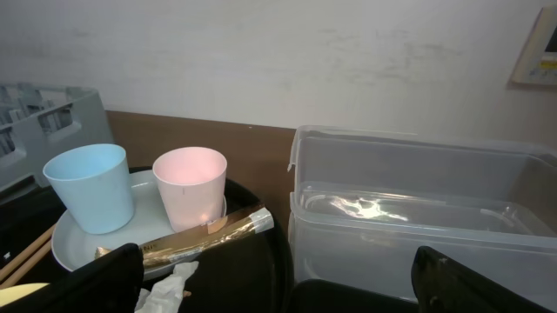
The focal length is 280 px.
Does the pink cup come before or after the image centre in a left-to-right scan?
[a] after
[b] before

b

Is more or less of the pink cup found on the photo's left half than on its right half?
[a] more
[b] less

a

